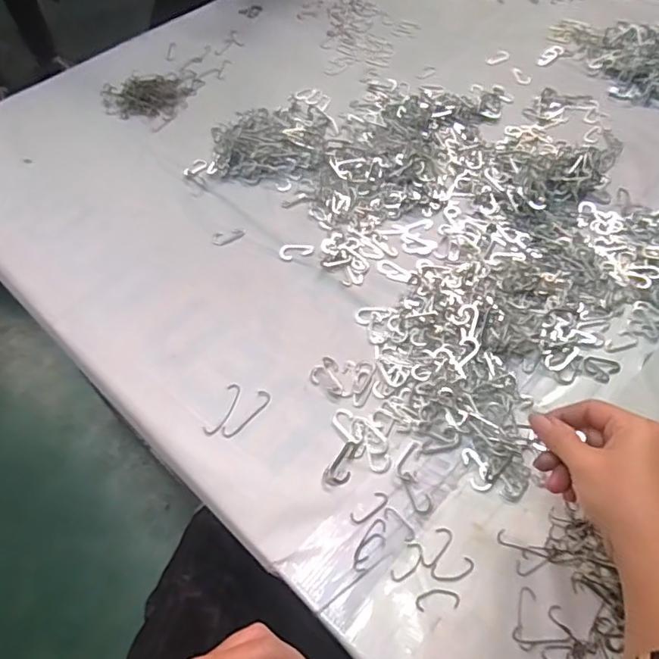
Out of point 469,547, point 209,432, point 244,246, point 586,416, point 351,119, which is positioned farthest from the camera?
point 351,119

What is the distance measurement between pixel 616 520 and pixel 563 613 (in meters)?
0.120

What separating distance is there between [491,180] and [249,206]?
28.9 centimetres

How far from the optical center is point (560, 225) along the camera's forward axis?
1.900ft

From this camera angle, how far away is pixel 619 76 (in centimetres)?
75.4

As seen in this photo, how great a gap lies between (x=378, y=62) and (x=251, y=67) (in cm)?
19.3

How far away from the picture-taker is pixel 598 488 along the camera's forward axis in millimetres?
322

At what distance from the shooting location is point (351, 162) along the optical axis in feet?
2.097

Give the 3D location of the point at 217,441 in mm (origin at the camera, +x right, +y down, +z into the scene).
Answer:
(-98, 97, 458)

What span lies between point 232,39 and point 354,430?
68.6cm

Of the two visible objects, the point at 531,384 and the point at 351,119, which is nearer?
the point at 531,384

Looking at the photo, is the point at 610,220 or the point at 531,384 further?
the point at 610,220

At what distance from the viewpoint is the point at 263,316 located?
0.533 m

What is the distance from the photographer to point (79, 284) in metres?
0.545

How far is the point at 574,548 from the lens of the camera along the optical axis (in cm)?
40.6

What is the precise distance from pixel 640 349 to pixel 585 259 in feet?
0.364

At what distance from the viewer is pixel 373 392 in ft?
1.580

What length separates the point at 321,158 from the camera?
2.126 ft

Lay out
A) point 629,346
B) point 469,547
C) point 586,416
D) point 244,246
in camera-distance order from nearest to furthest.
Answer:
point 586,416 < point 469,547 < point 629,346 < point 244,246

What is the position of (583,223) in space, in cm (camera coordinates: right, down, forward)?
(29.1, -12.1, 60.3)

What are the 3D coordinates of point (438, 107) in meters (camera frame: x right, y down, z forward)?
(0.145, -0.297, 0.705)

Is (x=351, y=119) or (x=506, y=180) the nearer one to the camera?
(x=506, y=180)

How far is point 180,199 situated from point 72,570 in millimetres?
977
